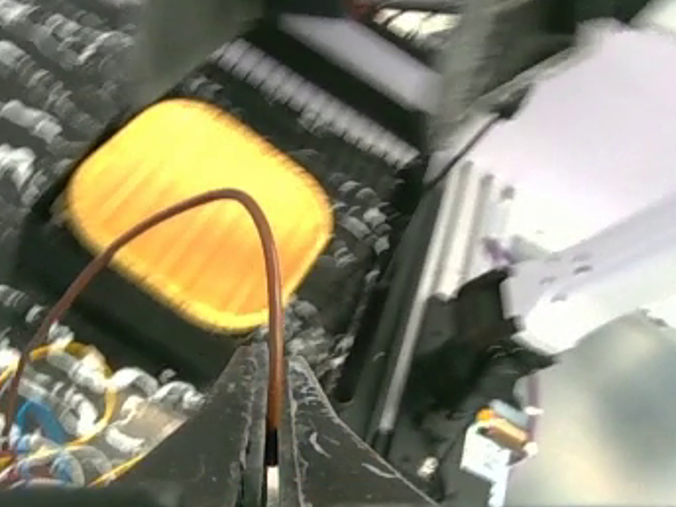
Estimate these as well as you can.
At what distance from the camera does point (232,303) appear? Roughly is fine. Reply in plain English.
I'd say 60 cm.
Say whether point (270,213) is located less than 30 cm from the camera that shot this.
No.
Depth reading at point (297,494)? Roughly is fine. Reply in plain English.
8 cm, roughly.
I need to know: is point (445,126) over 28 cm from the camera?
No.
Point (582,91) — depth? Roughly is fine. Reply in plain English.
It's roughly 84 cm from the lens.
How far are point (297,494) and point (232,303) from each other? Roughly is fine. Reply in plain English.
Around 53 cm, point to point.
